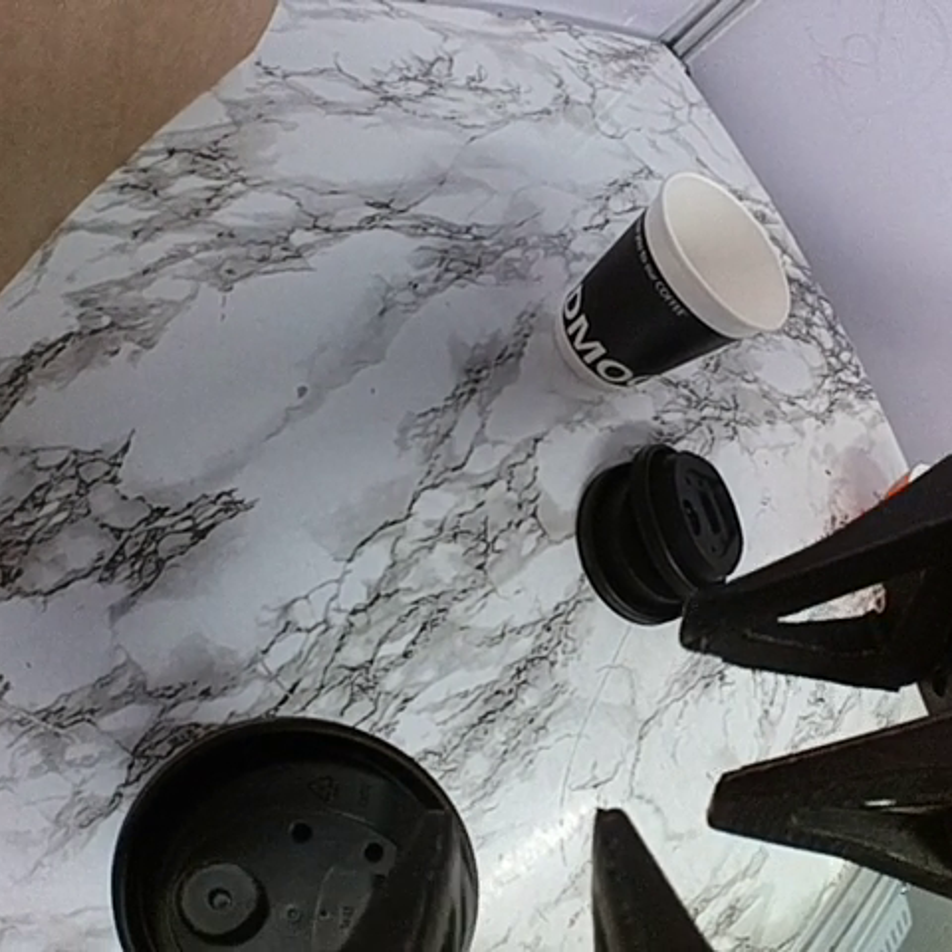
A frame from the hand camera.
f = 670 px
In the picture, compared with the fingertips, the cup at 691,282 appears higher.
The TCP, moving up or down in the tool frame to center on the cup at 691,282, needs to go 53 millimeters up.
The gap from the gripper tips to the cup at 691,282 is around 247 millimeters.
